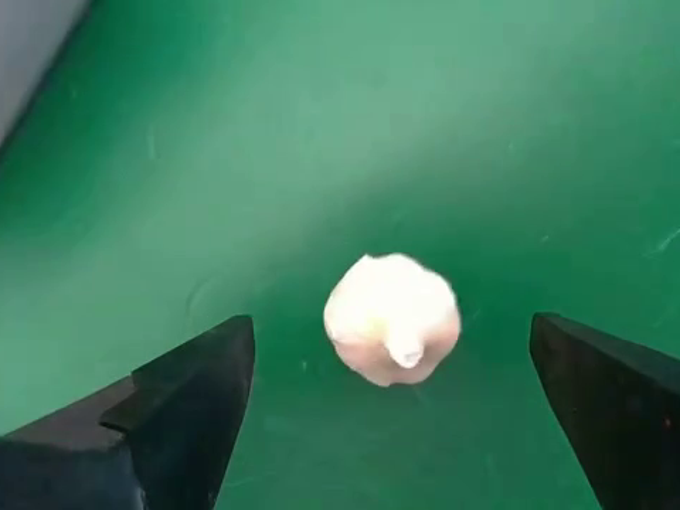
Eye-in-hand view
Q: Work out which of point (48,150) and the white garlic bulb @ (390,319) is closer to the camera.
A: the white garlic bulb @ (390,319)
